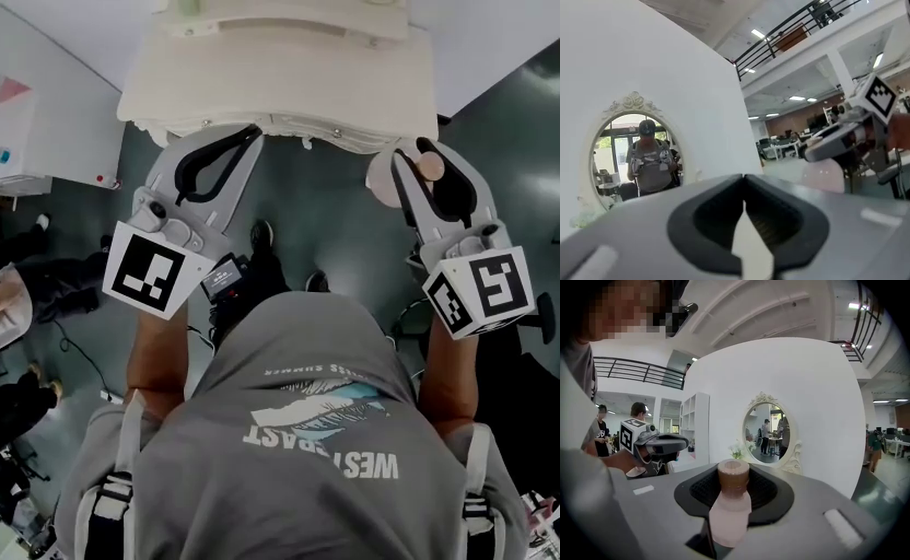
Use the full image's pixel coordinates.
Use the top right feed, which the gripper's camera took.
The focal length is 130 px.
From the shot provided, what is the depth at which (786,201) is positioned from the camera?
74 millimetres

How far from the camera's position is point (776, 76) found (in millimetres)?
2793

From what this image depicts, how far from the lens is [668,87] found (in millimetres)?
768

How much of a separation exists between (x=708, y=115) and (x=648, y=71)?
0.51 m

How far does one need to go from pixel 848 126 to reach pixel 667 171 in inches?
32.48

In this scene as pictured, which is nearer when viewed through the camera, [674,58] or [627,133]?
[627,133]

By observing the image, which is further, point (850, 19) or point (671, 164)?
point (850, 19)

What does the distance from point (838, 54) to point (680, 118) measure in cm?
287.2

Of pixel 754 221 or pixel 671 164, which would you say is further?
pixel 671 164

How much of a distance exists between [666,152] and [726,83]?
2.683 feet

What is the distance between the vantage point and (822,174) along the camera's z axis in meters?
0.20

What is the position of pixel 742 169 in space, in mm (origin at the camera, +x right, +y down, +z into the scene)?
(58, 244, 1127)

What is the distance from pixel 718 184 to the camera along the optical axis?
0.317 ft

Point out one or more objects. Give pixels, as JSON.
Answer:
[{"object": "mirror", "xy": [632, 147]}]

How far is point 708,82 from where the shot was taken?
1.03 metres

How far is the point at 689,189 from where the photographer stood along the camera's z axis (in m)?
0.09

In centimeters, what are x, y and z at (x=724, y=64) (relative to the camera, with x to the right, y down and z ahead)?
(-11.7, -78.0, 122.5)

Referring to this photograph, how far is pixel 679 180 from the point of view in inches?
30.51
